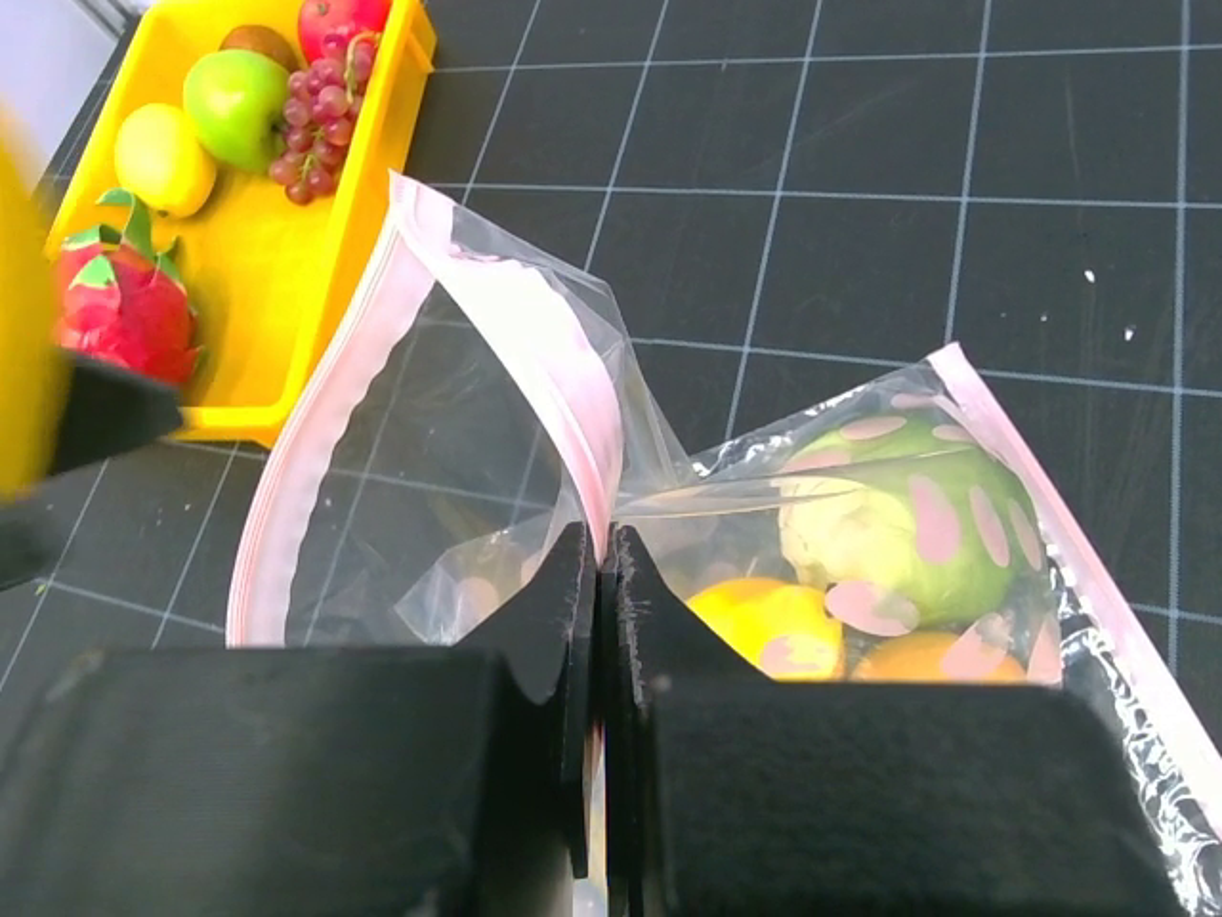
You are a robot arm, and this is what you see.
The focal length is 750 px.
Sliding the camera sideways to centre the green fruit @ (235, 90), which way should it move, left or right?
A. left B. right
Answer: A
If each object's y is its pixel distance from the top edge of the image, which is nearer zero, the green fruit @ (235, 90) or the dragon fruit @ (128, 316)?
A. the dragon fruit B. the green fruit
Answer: B
